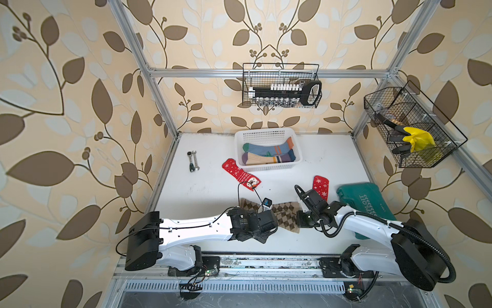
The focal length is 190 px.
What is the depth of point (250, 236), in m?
0.541
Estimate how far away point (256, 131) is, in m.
1.114
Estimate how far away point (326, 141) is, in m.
1.218
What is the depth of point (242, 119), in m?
1.186
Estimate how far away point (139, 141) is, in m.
0.901
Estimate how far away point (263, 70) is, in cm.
93.2
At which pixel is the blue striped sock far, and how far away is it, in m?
(288, 144), 1.101 m
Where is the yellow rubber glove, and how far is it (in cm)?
(421, 140), 69.8 cm
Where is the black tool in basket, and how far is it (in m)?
(405, 148), 0.647 m
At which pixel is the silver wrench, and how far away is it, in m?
(194, 153), 1.131 m
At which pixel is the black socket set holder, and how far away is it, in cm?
(309, 92), 85.2 cm
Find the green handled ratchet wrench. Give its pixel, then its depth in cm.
(192, 168), 104.6 cm
